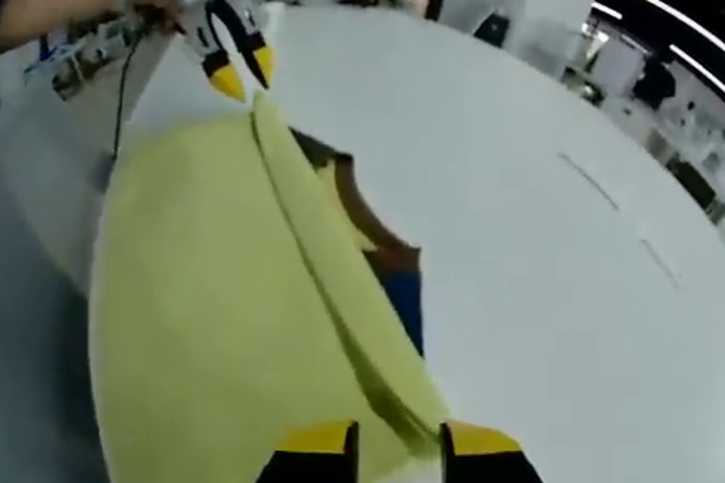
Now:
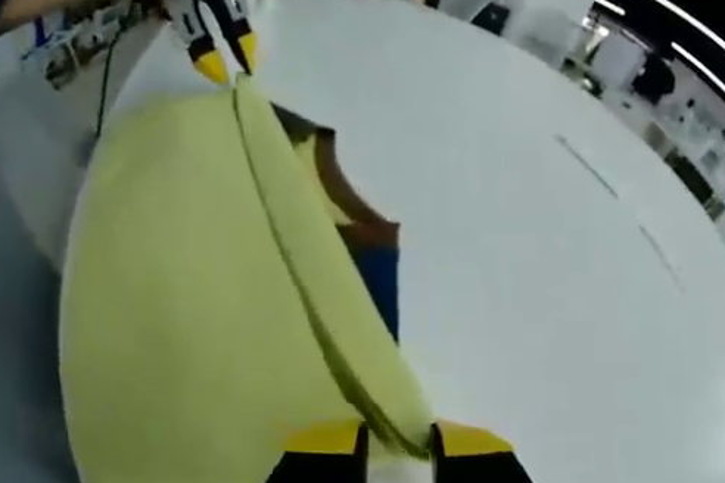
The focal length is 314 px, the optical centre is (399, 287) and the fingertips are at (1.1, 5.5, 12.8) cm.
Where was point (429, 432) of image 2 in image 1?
[440, 432]
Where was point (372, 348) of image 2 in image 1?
[399, 362]
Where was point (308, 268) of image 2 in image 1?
[335, 287]
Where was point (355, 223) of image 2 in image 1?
[379, 248]
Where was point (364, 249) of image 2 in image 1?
[389, 274]
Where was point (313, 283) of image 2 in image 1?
[340, 300]
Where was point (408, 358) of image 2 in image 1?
[432, 371]
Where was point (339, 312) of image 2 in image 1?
[367, 329]
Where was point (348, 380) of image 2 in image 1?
[378, 394]
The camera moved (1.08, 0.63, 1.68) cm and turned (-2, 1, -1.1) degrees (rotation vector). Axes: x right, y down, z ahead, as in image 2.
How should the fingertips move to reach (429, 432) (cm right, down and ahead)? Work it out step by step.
Same point in image 1: (440, 432)
Lens distortion: too large to triangulate
Estimated depth: about 12.2 cm
Right of the camera: about 1.3 cm
Down from the camera: about 6.1 cm
Offset = (right, down, depth) - fingertips = (1.3, 6.1, 12.2) - (1.1, 5.5, 12.8) = (0.2, 0.6, -0.6) cm
Is that point where the fingertips would close? yes
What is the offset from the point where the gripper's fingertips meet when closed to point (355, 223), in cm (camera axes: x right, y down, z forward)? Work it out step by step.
Same point in image 1: (379, 248)
Lens distortion: small
Corrected for the turn = (379, 248) rotated by (2, -1, 1.1) degrees = (374, 236)
Parallax in x = 374 - 355 = 19 px
Pixels from centre = 374 - 399 = -25 px
Depth = (focal length * move right - pixels from centre * move ahead) / parallax = (314 * 1.08 - (-25) * 1.68) / 19 = (339.12 - (-42)) / 19 = 381.12 / 19 = 20.1 cm
Right of the camera = (x - centre x) * depth / focal length = (355 - 399) * 20.1 / 314 = -2.8 cm
Down from the camera = (y - centre y) * depth / focal length = (223 - 287) * 20.1 / 314 = -4.1 cm
Offset = (right, down, depth) - fingertips = (-2.8, -4.1, 20.1) - (1.1, 5.5, 12.8) = (-3.9, -9.6, 7.3) cm
Is that point where the fingertips would close? no
